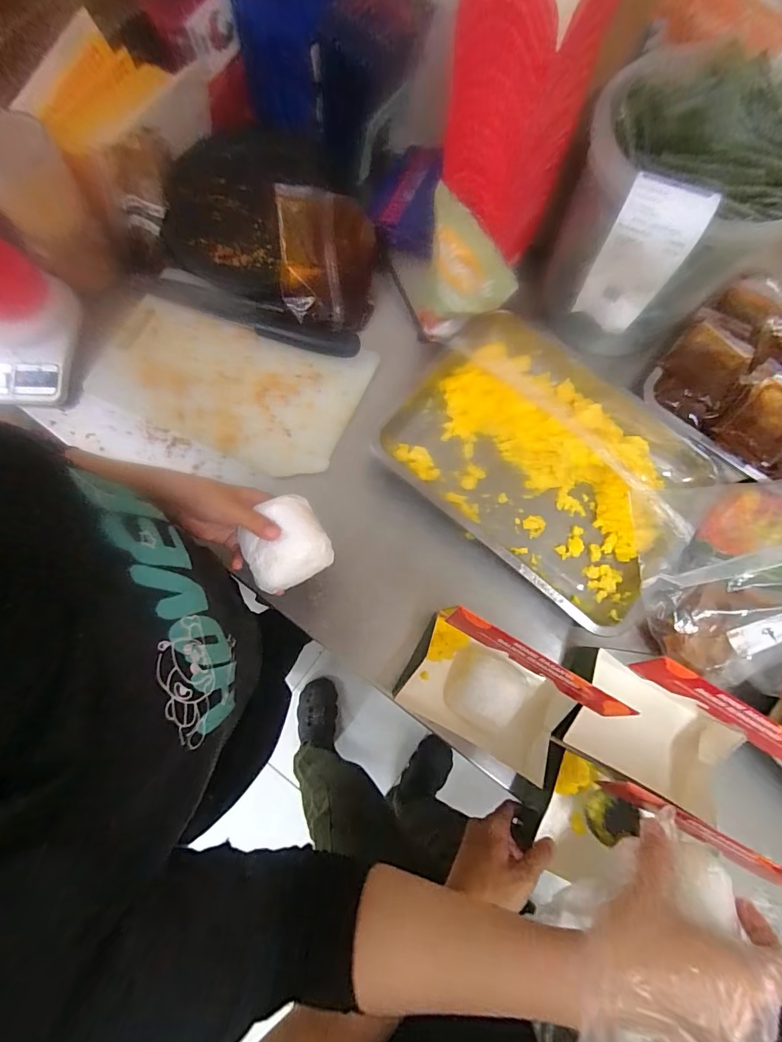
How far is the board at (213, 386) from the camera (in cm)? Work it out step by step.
Edge pixels: (98, 354), (350, 421)
Real size across the line of sight ~ 36.3 cm
Apparent size = sqrt((350 - 98)**2 + (421 - 354)**2) = 261 px
Focal length ~ 420 px
Distance from the camera = focal length * real size / apparent size = 420 * 36.3 / 261 = 58.4 cm
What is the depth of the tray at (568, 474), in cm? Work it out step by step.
Edge pixels: (431, 365), (664, 559)
Real size across the line of sight ~ 39.6 cm
Apparent size = sqrt((664 - 431)**2 + (559 - 365)**2) = 303 px
Distance from the camera = focal length * real size / apparent size = 420 * 39.6 / 303 = 54.9 cm
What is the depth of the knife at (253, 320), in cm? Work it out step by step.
Edge pixels: (146, 282), (359, 352)
Real size across the line of sight ~ 32.2 cm
Apparent size = sqrt((359 - 146)**2 + (352 - 282)**2) = 224 px
Distance from the camera = focal length * real size / apparent size = 420 * 32.2 / 224 = 60.4 cm
